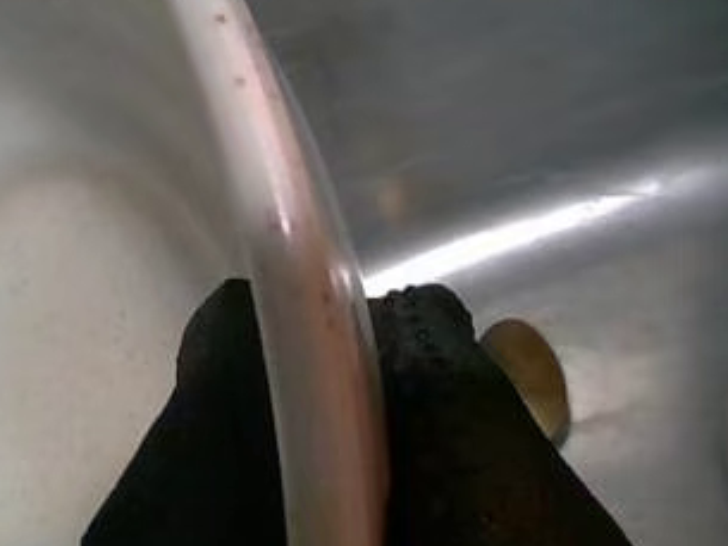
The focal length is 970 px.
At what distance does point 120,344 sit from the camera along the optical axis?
0.438ft

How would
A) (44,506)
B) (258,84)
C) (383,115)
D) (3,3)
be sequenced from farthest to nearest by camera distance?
(383,115), (44,506), (3,3), (258,84)

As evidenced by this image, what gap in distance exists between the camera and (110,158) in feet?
0.415

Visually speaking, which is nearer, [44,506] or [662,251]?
[44,506]

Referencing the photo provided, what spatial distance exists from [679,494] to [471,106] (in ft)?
0.565

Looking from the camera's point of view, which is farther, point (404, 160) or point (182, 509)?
point (404, 160)

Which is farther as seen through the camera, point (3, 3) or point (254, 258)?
point (3, 3)

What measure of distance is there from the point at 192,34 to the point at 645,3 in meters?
0.369

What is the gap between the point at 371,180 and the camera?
41.5cm

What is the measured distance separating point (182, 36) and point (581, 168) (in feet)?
1.276

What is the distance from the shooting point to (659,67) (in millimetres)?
412

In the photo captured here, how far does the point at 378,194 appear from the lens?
16.49 inches

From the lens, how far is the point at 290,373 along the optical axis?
0.202 feet

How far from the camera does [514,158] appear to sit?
0.426m

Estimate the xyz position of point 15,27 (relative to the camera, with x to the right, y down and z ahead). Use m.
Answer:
(-0.046, -0.033, 0.122)

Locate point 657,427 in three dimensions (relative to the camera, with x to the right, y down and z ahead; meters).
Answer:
(0.111, 0.059, 0.378)

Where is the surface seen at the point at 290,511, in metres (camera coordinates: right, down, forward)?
(-0.005, 0.016, 0.062)

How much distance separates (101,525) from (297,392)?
1.7 centimetres

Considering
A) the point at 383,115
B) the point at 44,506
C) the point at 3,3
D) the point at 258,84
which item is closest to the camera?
the point at 258,84

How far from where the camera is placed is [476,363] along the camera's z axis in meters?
0.076

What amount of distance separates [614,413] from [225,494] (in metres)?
0.341

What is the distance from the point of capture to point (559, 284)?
42.7cm
